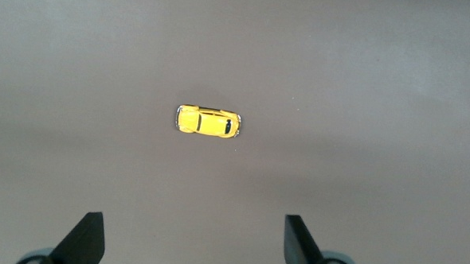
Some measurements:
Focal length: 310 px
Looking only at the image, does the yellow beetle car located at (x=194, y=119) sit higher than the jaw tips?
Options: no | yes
yes
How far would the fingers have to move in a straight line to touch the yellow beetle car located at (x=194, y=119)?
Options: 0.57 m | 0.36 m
0.36 m
